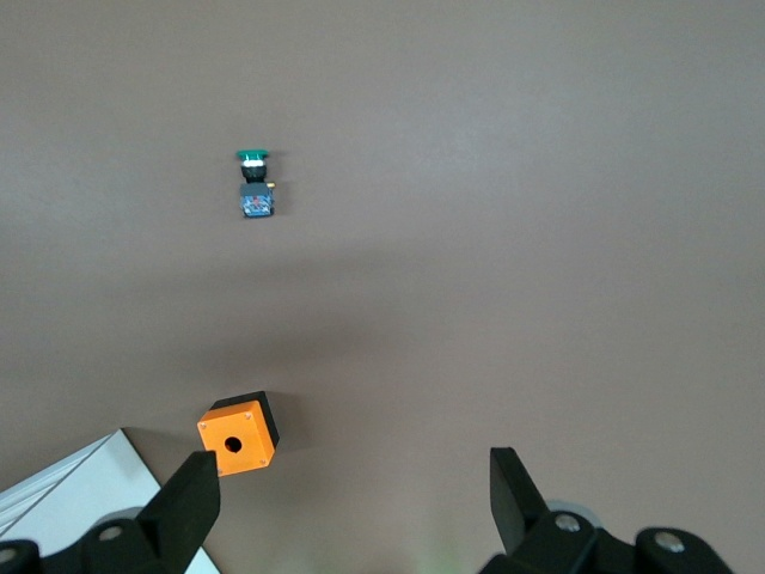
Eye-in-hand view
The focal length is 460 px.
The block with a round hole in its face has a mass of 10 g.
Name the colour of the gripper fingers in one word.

Black

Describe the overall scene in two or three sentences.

A plain grey surface holds a small blue, black and green device and an orange and black box-shaped object with a dark hole in its face. Black gripper fingers reach in from the bottom left and bottom right. A white, sharp-cornered object is partly visible at the lower left.

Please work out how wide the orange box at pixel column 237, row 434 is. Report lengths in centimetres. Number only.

8.2

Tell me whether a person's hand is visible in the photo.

No, there isn't one.

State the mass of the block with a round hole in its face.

The block has a mass of 10 g.

